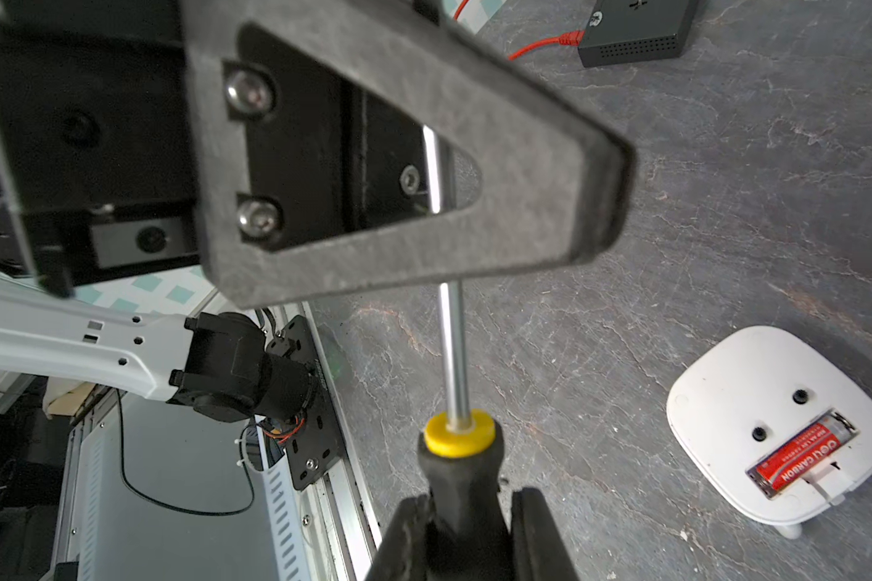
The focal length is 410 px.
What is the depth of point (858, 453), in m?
0.213
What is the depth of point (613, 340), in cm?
33.4
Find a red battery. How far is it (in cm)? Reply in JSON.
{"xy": [802, 457], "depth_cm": 22.4}
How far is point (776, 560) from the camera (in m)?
0.241
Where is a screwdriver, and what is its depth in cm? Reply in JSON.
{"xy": [458, 434], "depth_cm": 8.2}
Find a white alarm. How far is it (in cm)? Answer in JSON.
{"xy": [776, 428], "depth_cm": 23.2}
